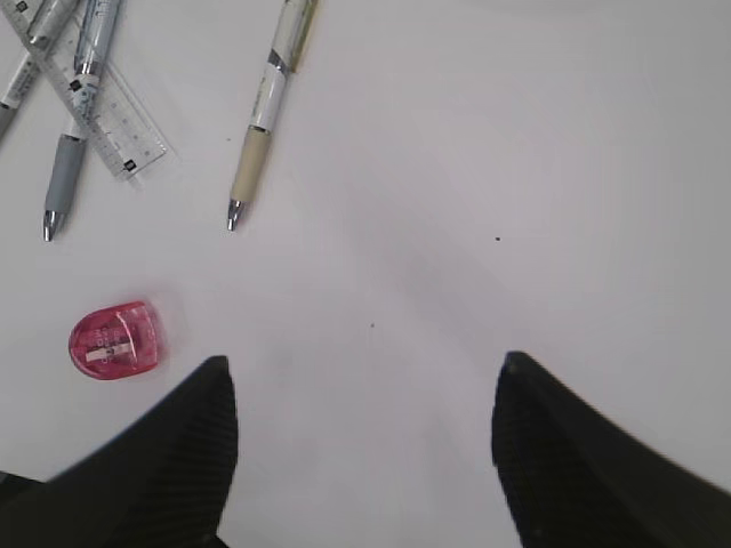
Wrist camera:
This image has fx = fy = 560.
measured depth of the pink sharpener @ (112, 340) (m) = 0.284
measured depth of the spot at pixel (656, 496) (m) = 0.069
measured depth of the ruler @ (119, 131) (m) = 0.297
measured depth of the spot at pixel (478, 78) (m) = 0.295
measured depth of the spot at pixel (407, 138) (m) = 0.296
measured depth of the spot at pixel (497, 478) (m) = 0.295
